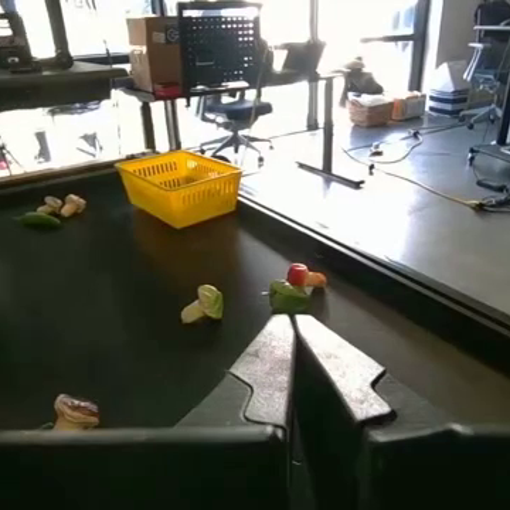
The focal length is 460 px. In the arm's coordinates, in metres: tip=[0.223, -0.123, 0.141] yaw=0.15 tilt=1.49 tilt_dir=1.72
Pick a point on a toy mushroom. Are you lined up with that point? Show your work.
Toy mushroom: at (78, 411)
Spot straight below the gripper: below the image
Offset right in the image ≈ -0.122 m
Offset up in the image ≈ 0.119 m
Image right, in the arm's axes = (cos(yaw), sin(yaw)) = (cos(0.15), sin(0.15)) = (0.989, 0.149)
Image up, in the arm's axes = (-sin(yaw), cos(yaw)) = (-0.149, 0.989)
Move = offset right · image right + offset up · image up = -0.122 · (0.989, 0.149) + 0.119 · (-0.149, 0.989) = (-0.138, 0.100) m
Target = tip + move = (0.223, -0.123) + (-0.138, 0.100) = (0.085, -0.023) m
Length of the move = √((-0.138)² + 0.100²) = 0.170 m
Lined up (within 0.02 m)? 0.170 ≥ 0.02, so no
